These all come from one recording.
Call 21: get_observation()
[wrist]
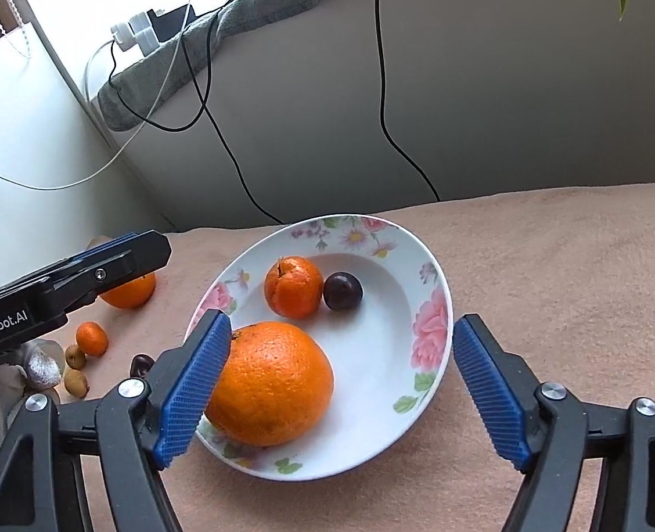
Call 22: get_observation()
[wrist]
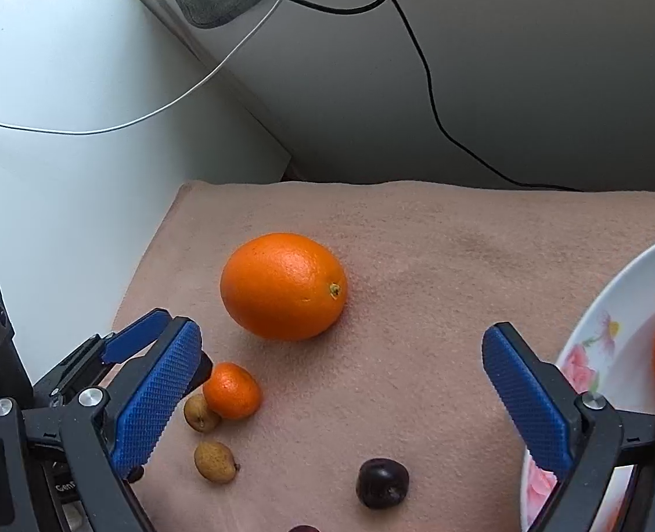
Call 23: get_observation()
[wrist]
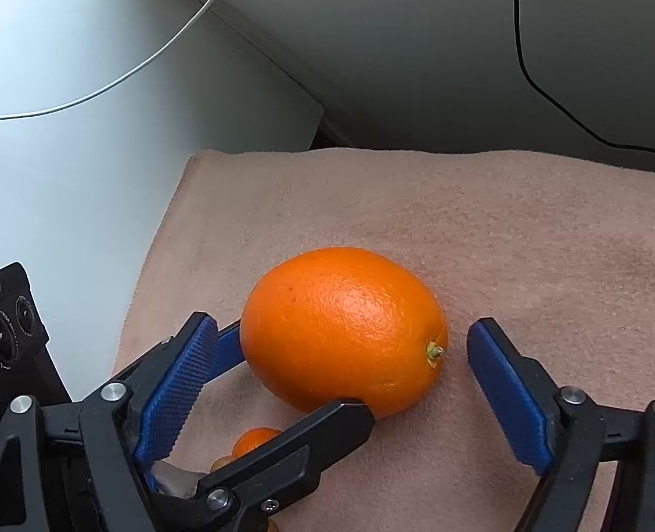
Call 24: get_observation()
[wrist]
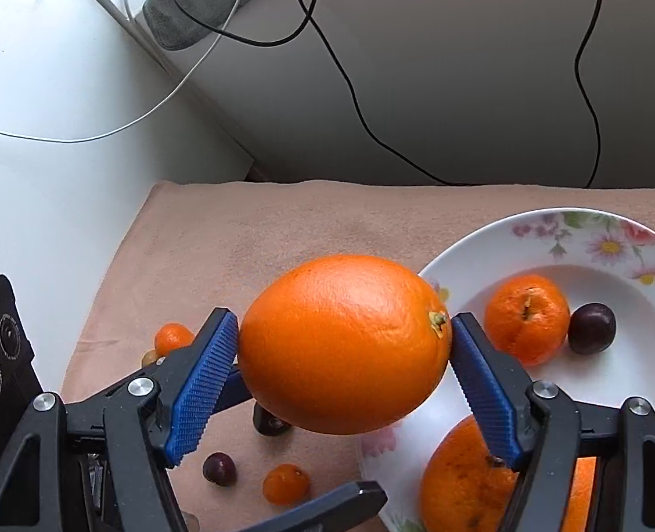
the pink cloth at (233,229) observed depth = 31.5 cm
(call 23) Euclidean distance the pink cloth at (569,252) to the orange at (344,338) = 8.6 cm
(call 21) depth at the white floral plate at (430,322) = 17.9 cm
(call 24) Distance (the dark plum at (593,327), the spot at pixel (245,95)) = 44.6 cm
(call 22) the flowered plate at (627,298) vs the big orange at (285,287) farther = The big orange
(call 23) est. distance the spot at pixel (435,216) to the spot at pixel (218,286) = 14.8 cm
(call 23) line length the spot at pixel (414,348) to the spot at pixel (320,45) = 30.2 cm
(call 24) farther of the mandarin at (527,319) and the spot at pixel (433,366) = The mandarin at (527,319)
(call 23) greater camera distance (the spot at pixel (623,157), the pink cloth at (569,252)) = The spot at pixel (623,157)
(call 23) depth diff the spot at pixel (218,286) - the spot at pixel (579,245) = 12.3 cm
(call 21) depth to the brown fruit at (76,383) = 28.4 cm
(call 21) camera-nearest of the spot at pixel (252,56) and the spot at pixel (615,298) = The spot at pixel (615,298)
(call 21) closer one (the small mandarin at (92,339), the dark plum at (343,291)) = The dark plum
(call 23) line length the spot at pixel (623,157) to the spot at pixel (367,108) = 28.7 cm
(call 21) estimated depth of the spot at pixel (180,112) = 42.6 cm
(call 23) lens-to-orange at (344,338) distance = 10.1 cm
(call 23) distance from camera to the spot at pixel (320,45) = 29.2 cm
